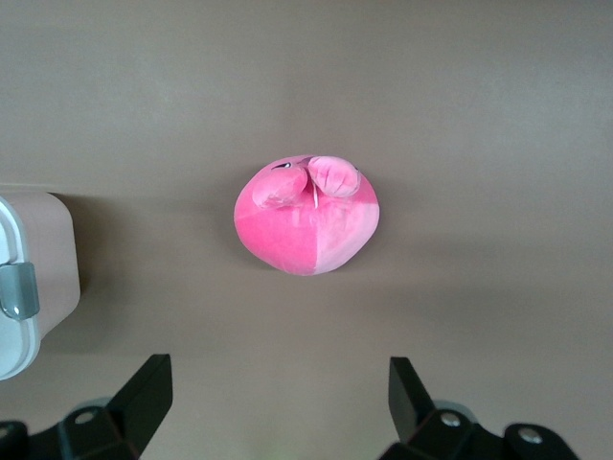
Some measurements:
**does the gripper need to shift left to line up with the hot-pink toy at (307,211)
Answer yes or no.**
no

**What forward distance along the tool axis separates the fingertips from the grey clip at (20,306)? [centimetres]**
Roughly 22.9 centimetres ahead of the tips.

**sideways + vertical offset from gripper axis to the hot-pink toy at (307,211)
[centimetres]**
You'd move 1.2 centimetres to the right and 5.4 centimetres up.

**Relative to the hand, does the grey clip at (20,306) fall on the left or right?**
Going by the photo, left.

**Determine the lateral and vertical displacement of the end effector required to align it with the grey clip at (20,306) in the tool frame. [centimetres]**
The alignment correction needed for the grey clip at (20,306) in the gripper's own frame is 29.7 centimetres to the left and 4.7 centimetres down.

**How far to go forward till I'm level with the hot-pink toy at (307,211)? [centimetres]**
24.3 centimetres ahead.

